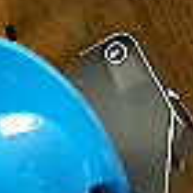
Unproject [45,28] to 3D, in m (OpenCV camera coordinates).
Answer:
(-0.221, -0.294, 1.054)

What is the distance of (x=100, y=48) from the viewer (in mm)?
663

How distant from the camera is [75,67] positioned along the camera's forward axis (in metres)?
0.699

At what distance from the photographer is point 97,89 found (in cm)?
66.1

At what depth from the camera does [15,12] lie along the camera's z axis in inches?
44.15

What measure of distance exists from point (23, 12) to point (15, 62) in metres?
1.069

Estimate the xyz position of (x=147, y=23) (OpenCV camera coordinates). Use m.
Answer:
(0.176, -0.256, 0.879)

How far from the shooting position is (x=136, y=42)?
621 millimetres

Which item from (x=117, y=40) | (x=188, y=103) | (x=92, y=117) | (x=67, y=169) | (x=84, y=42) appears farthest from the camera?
(x=84, y=42)

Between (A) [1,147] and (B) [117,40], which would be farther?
(B) [117,40]

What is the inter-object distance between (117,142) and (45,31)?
2.098 feet

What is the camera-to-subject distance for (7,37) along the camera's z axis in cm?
114.2

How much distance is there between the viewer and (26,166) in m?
0.179

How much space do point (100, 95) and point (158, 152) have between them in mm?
197

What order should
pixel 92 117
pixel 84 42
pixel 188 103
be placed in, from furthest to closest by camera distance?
pixel 84 42, pixel 188 103, pixel 92 117

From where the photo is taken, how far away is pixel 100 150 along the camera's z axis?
12.2 cm

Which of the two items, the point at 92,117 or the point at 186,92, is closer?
the point at 92,117

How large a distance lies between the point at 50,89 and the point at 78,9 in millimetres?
910

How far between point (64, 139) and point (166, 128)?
0.446 metres

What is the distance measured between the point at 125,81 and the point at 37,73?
1.642ft

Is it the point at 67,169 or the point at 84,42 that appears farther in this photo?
the point at 84,42

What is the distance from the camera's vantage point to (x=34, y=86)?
6.10 inches

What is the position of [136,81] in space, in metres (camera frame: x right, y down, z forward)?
(0.095, -0.037, 0.616)
